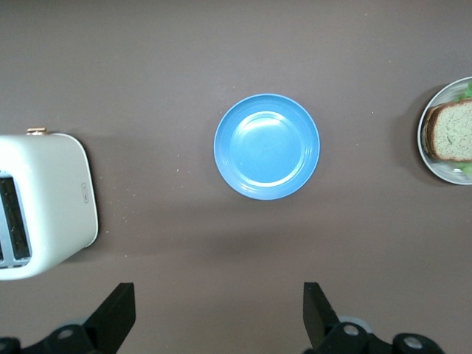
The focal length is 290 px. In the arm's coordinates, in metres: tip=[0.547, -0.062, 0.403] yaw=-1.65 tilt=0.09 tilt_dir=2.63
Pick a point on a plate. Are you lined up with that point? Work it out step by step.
Plate: at (266, 147)
Where the gripper would land: (241, 176)
Gap right in the image ≈ 0.050 m
Gap up in the image ≈ 0.056 m
Image right, in the arm's axes = (cos(yaw), sin(yaw)) = (cos(-1.65), sin(-1.65)) = (-0.079, -0.997)
Image up, in the arm's axes = (-sin(yaw), cos(yaw)) = (0.997, -0.079)
Move = gap right * image right + gap up * image up = 0.050 * (-0.079, -0.997) + 0.056 * (0.997, -0.079) = (0.052, -0.054) m
Target = tip + move = (0.547, -0.062) + (0.052, -0.054) = (0.599, -0.116) m
Distance to move = sqrt(0.052^2 + (-0.054)^2) = 0.075 m
Lined up (within 0.02 m)? 0.075 >= 0.02, so no
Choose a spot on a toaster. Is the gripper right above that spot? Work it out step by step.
Toaster: at (48, 215)
Where the gripper would land: (241, 176)
Gap right in the image ≈ -0.296 m
Gap up in the image ≈ -0.034 m
Image right, in the arm's axes = (cos(yaw), sin(yaw)) = (cos(-1.65), sin(-1.65)) = (-0.079, -0.997)
Image up, in the arm's axes = (-sin(yaw), cos(yaw)) = (0.997, -0.079)
Move = gap right * image right + gap up * image up = -0.296 * (-0.079, -0.997) + (-0.034) * (0.997, -0.079) = (-0.011, 0.298) m
Target = tip + move = (0.547, -0.062) + (-0.011, 0.298) = (0.536, 0.236) m
Distance to move = sqrt((-0.011)^2 + 0.298^2) = 0.298 m
Lined up (within 0.02 m)? 0.298 >= 0.02, so no
